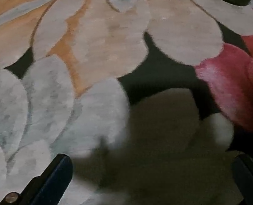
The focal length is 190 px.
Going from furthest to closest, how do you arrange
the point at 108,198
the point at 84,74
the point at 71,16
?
the point at 71,16 → the point at 84,74 → the point at 108,198

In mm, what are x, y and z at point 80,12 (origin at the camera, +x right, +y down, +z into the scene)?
(-64, -119, 234)

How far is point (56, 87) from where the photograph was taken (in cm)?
20.1

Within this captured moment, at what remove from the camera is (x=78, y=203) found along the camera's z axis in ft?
0.546

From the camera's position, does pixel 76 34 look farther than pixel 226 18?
No

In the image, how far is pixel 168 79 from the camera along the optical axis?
21.0cm

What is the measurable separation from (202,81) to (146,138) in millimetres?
94

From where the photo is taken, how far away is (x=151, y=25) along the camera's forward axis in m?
0.233

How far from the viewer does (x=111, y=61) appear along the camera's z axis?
0.214m

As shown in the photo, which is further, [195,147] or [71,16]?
[71,16]

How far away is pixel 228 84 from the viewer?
21.2cm

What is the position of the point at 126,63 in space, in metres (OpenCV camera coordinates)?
(0.000, -0.044, 0.213)

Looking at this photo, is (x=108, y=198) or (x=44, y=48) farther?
(x=44, y=48)

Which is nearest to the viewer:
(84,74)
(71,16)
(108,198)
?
(108,198)

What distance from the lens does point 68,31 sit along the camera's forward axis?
0.224 m

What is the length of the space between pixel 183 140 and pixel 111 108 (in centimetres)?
8.1

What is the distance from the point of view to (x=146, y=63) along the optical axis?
8.44 inches

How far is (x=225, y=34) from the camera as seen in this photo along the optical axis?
0.237 meters

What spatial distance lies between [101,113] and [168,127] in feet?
0.229

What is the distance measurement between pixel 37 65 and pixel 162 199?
20.1 cm

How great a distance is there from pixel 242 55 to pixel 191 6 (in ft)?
0.346

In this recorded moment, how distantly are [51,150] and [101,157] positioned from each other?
0.053 meters

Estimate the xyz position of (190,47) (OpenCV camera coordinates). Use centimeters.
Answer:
(8.0, -7.0, 22.5)
